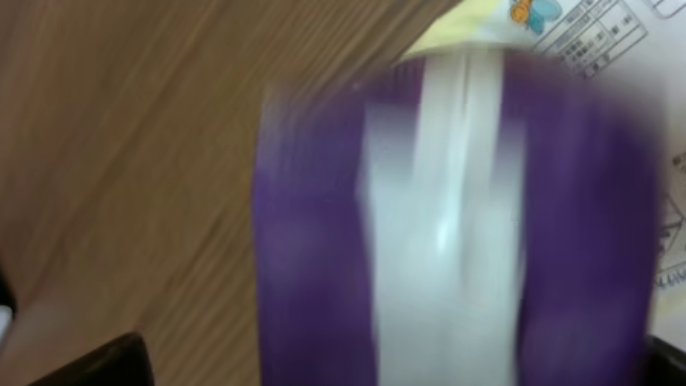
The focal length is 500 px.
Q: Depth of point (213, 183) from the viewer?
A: 302 millimeters
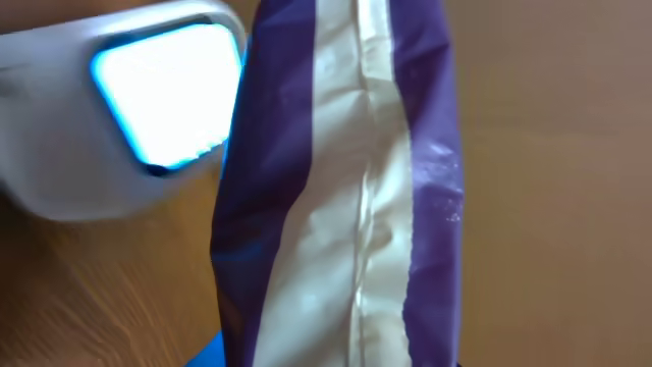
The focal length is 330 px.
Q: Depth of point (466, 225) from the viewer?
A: 309 millimeters
